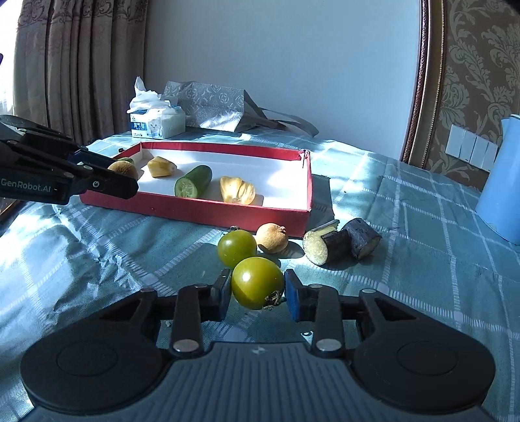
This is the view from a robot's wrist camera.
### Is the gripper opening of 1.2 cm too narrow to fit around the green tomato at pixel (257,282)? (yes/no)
yes

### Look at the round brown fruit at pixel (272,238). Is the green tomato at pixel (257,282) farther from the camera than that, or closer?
closer

